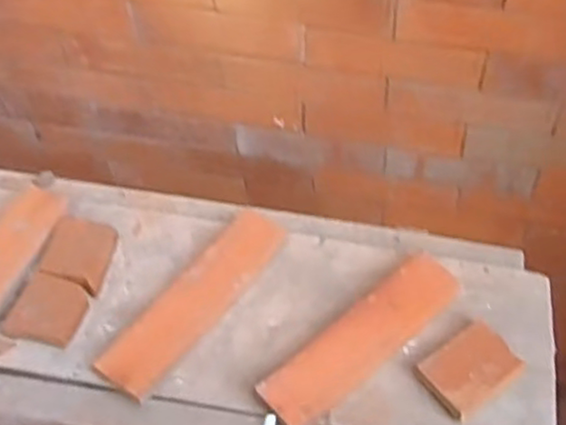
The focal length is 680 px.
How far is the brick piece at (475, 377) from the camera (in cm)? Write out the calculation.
Opposite edges: (433, 397), (503, 339)
Actual size ~ 8.5 cm
Size in the image = sqrt((503 - 433)**2 + (397 - 339)**2) = 91 px
Depth = focal length * actual size / size in the image = 680 * 8.5 / 91 = 63.5 cm
